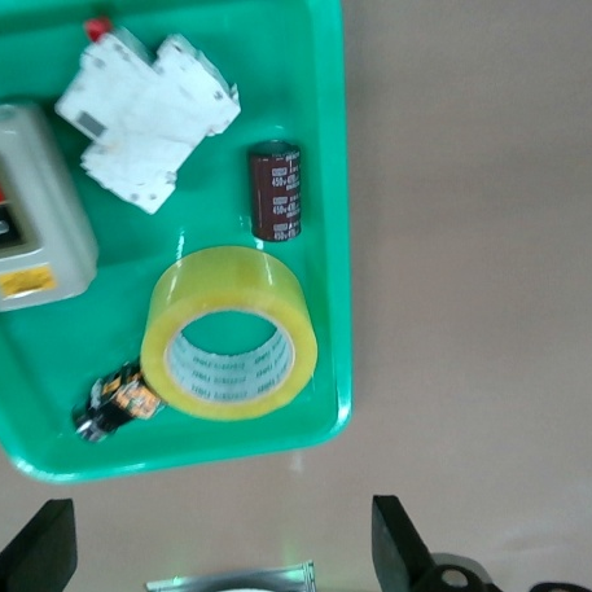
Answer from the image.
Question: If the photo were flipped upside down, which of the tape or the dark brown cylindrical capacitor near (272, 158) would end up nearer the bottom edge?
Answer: the dark brown cylindrical capacitor

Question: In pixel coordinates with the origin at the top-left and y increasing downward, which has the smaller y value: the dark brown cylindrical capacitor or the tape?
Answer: the dark brown cylindrical capacitor

